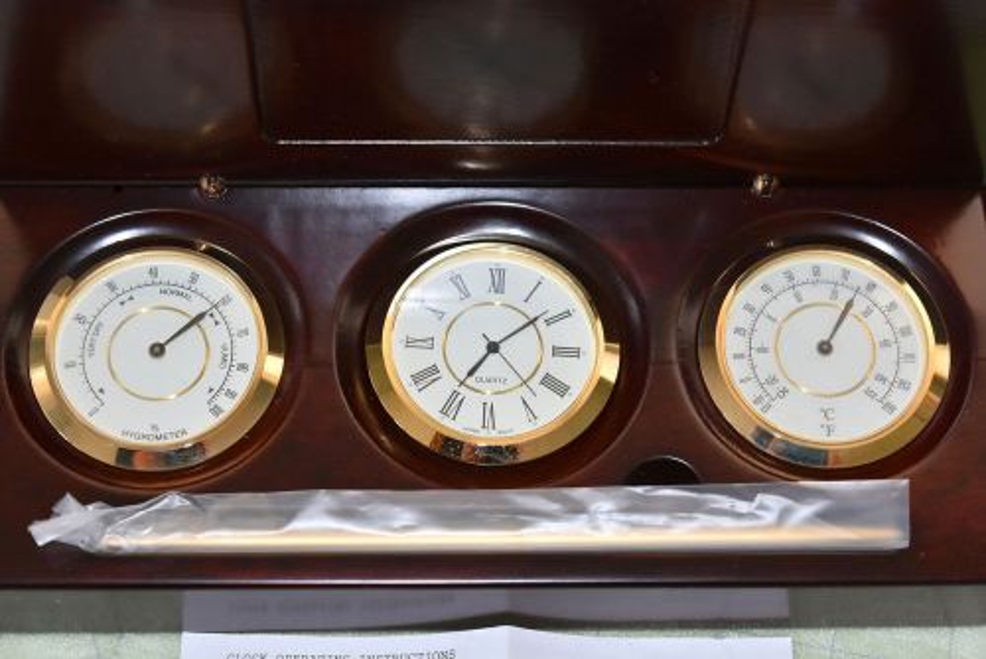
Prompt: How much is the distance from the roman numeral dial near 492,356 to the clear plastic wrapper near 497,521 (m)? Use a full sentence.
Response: The distance separating the roman numeral dial near 492,356 and the clear plastic wrapper near 497,521 is roughly 0.05 m.

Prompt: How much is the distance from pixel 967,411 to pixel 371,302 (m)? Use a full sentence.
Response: The distance separating pixel 967,411 and pixel 371,302 is roughly 0.17 m.

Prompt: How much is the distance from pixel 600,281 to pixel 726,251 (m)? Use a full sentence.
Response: The distance separating pixel 600,281 and pixel 726,251 is roughly 0.04 m.

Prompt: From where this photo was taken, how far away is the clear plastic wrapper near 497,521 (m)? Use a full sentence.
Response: Looking through the camera, the clear plastic wrapper near 497,521 is about 0.52 m away.

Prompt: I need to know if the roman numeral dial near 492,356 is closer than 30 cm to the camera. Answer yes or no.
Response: no

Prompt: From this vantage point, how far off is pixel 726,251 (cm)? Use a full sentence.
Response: Seen from the camera, pixel 726,251 lies at a depth of 55 cm.

